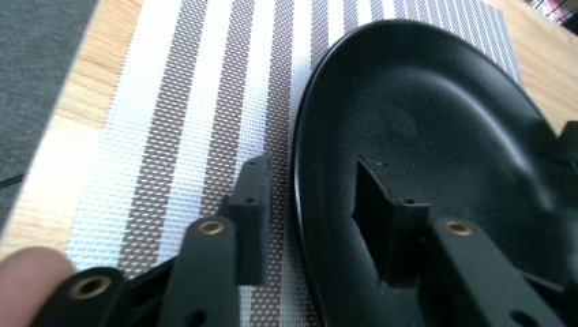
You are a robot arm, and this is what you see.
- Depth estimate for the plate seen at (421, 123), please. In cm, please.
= 17.2
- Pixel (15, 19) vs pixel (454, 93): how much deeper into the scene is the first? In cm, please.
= 50.4
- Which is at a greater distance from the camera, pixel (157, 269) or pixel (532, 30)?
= pixel (532, 30)
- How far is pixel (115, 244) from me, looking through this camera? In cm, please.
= 9.4
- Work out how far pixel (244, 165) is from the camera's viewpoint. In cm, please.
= 9.0
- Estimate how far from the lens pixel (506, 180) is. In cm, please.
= 18.6
